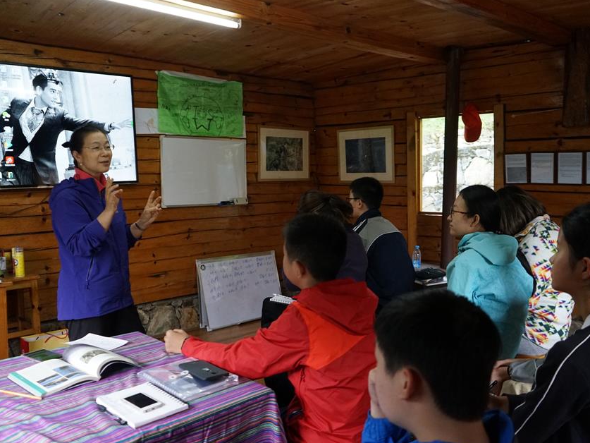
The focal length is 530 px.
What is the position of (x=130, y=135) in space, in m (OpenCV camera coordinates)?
(-1.41, -0.74, 4.53)

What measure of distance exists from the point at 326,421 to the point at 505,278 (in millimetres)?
1082

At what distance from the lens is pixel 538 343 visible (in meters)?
2.46

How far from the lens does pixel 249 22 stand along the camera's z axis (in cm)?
359

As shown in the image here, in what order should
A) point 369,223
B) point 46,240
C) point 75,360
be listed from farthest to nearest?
point 46,240 → point 369,223 → point 75,360

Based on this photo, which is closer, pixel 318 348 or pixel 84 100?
pixel 318 348

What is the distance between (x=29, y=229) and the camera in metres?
4.04

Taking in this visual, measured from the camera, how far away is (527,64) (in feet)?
14.2

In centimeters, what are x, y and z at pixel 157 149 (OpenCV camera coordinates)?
(-124, -65, 478)

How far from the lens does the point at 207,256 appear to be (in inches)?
204

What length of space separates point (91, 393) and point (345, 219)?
188 centimetres

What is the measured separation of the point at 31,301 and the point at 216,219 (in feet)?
6.38

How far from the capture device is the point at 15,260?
12.2 feet

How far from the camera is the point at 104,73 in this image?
14.2 feet

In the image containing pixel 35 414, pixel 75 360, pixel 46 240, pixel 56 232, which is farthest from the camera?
pixel 46 240

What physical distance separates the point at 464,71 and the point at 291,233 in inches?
140

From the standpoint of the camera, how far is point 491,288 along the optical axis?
225cm

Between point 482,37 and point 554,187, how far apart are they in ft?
4.46

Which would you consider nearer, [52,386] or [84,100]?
[52,386]

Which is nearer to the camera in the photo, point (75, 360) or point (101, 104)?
point (75, 360)

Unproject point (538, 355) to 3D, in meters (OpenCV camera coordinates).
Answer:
(1.12, 0.62, 2.39)

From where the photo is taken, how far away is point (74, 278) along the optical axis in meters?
2.60

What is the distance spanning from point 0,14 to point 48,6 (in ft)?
1.25
